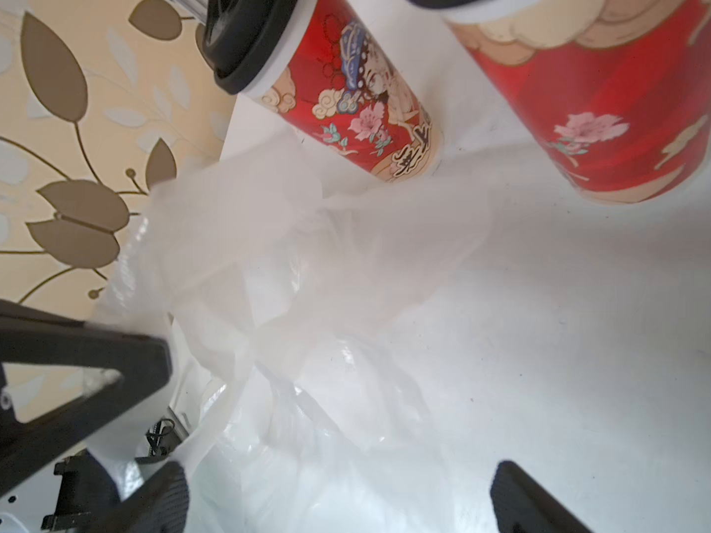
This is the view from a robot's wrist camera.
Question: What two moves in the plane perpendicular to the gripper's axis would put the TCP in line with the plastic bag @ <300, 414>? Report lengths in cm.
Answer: 3.6cm left, then 15.7cm down

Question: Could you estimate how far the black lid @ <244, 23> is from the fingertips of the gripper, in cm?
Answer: about 19.6cm

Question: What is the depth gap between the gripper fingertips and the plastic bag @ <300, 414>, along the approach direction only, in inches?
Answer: about 7.1in

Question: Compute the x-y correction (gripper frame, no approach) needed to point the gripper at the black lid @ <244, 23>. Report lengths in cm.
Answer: 4.8cm left, then 12.6cm up

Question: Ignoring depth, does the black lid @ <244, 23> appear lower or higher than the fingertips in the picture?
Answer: higher

